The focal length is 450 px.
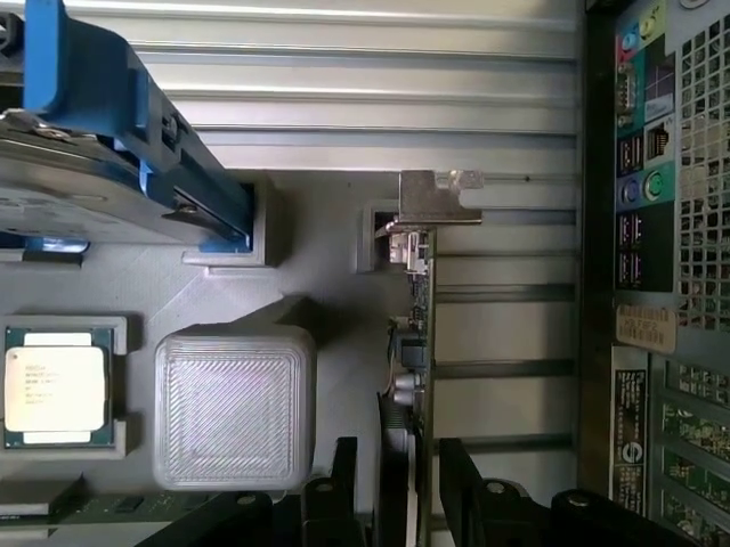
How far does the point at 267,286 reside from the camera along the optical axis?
22.0cm

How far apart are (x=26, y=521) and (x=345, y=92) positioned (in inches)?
9.48

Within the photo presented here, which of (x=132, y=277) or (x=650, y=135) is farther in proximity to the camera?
(x=132, y=277)

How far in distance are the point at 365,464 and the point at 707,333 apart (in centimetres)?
15.7

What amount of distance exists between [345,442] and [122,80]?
0.110 m

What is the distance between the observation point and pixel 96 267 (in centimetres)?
21.3

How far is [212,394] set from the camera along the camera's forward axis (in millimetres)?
78

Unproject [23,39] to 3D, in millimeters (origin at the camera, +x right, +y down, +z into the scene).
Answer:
(-51, -36, 67)

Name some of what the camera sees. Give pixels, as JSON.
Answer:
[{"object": "silver bracket", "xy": [434, 197]}]

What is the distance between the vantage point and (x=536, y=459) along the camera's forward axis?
23.5cm

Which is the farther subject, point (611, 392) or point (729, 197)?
point (611, 392)

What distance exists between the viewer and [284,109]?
0.226 m

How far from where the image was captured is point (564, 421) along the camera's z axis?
23.7 cm

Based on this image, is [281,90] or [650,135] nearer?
[650,135]

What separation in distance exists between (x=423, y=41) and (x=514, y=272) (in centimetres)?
12.9

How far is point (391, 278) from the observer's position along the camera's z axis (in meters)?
0.224

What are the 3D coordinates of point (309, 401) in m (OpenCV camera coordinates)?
(-0.010, 0.022, 0.080)

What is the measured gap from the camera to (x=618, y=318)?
0.695 feet
